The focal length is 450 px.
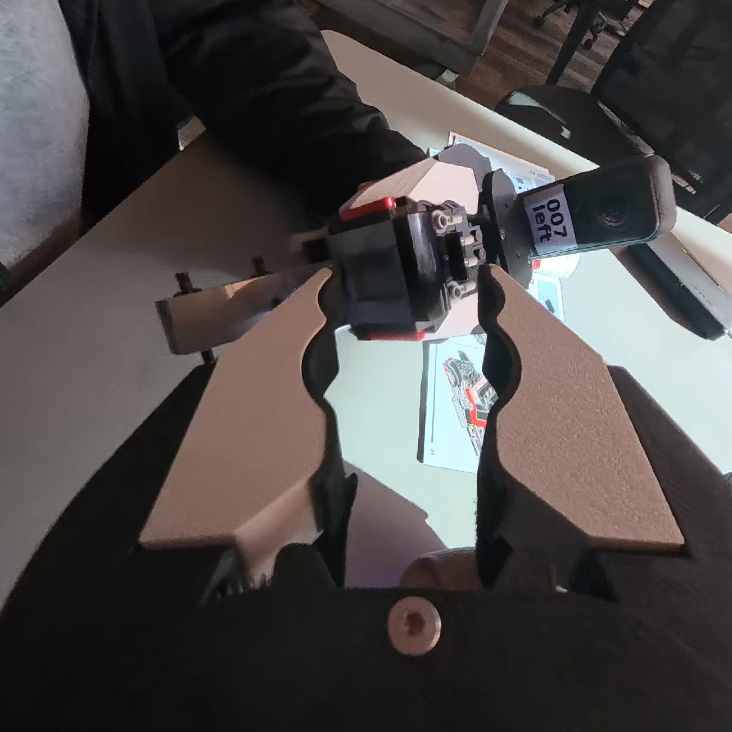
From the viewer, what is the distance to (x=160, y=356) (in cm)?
29.6

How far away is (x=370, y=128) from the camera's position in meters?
0.345

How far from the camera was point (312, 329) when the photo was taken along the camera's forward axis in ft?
0.345

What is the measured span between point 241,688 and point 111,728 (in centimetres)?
1.2

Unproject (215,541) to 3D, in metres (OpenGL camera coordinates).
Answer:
(-0.020, -0.023, -0.068)

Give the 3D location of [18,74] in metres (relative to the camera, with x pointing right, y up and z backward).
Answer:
(-0.180, 0.155, -0.244)

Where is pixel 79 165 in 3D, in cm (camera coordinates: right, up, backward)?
(-19.2, 13.9, -31.9)

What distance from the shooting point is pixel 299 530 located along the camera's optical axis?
74mm

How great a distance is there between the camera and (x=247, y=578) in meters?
0.071

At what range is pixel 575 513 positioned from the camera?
6.7 cm

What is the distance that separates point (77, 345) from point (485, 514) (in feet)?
0.924

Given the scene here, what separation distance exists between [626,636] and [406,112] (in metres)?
0.525

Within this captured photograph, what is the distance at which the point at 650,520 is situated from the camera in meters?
0.065

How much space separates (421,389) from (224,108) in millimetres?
270

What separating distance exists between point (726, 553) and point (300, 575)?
0.190 feet

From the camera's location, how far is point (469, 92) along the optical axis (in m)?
2.025

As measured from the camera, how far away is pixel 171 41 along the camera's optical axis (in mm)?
340
